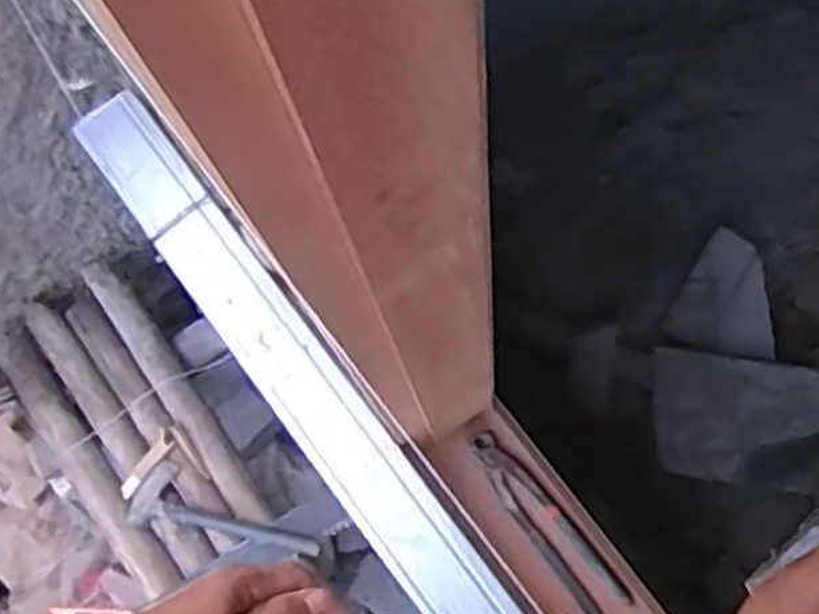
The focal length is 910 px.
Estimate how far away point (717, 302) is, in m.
1.482
